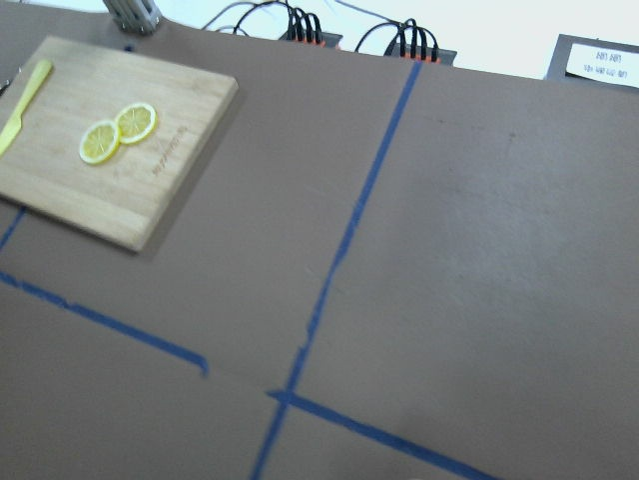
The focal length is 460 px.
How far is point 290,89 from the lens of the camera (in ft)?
1.86

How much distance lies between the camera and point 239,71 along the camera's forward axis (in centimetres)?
59.5

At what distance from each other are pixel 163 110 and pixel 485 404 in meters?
0.48

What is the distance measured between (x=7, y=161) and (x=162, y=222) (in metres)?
0.24

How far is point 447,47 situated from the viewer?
63.4 cm

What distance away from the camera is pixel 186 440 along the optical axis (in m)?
0.41

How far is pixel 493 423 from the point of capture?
0.38m

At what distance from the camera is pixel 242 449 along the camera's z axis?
1.318ft

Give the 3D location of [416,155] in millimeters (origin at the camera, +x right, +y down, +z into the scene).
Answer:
(103, -89, 494)

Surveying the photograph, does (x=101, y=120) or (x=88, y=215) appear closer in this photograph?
(x=88, y=215)

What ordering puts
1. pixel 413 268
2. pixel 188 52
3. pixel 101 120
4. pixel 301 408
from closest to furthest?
pixel 301 408 < pixel 413 268 < pixel 101 120 < pixel 188 52

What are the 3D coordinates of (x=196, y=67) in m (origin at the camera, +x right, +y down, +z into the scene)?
(-0.165, -0.226, 0.612)

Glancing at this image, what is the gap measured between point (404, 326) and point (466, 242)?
0.334ft

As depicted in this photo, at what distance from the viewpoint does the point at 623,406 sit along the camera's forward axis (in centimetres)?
36.3

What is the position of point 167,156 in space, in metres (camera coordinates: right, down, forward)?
(-0.179, -0.095, 0.538)

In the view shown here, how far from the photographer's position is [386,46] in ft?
2.06

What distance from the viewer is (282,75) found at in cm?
57.8

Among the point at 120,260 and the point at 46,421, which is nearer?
the point at 46,421

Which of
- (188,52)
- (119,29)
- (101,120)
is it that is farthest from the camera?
(119,29)

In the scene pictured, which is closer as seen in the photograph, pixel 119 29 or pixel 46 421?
pixel 46 421

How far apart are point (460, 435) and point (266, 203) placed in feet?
0.96

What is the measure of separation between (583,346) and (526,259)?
87 millimetres

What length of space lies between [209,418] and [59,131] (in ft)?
1.36
